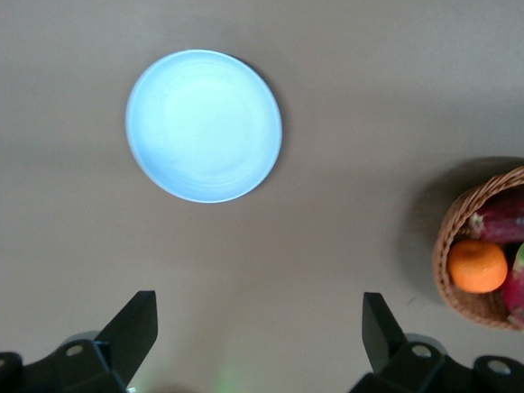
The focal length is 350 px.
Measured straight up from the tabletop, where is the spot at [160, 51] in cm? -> It's 0.0 centimetres up.
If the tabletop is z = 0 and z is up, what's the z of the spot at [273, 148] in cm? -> It's 1.9 centimetres up.
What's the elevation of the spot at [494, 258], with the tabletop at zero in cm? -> It's 7.9 centimetres up.
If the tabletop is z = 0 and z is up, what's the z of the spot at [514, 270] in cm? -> It's 8.5 centimetres up.
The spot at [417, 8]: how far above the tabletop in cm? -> Its height is 0.0 centimetres.
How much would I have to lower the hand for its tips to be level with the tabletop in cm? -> I'd estimate 33.1 centimetres.
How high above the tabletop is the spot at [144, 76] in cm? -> Its height is 2.1 centimetres.
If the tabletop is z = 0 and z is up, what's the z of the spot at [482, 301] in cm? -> Its height is 4.8 centimetres.
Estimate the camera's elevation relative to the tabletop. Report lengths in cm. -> It's 46.7 centimetres up.
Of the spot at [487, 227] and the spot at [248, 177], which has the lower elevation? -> It's the spot at [248, 177].
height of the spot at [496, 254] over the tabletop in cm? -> It's 7.6 centimetres up.
